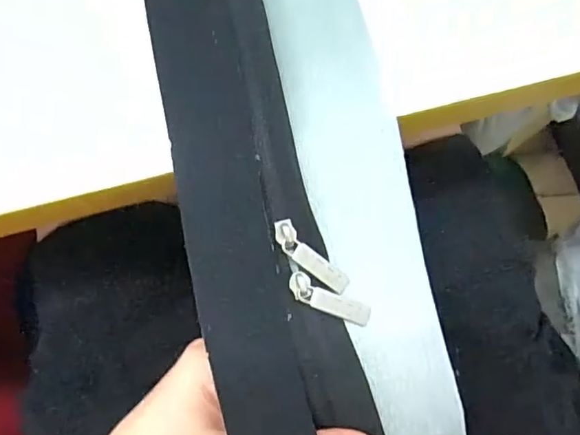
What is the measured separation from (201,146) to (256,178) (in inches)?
1.16

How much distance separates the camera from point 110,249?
1.377 ft

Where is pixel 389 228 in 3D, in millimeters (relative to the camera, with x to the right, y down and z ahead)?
(48, 6, 258)

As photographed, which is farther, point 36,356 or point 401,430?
point 36,356

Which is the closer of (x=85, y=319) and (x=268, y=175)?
(x=268, y=175)

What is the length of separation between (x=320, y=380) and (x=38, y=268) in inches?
10.79

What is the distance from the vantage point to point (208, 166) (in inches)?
9.57

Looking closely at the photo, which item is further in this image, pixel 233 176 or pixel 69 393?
pixel 69 393

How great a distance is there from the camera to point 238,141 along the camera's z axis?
0.245 meters

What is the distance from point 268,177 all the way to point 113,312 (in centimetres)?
23.7

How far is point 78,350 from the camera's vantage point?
0.417 metres

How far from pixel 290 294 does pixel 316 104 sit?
3.51 inches

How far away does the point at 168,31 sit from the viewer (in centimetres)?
25.0

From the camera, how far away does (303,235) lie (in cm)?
25.0

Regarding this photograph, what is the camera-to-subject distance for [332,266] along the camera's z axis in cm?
25.1

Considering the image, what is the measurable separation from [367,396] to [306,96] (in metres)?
0.141

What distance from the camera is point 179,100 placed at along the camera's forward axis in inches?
9.74

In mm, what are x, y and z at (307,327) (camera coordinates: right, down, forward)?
(8, 51, 246)

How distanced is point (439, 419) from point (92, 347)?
28.0 cm

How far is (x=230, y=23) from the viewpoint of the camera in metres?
0.250

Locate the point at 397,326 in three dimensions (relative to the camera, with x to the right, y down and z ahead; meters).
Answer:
(0.052, 0.053, 0.257)
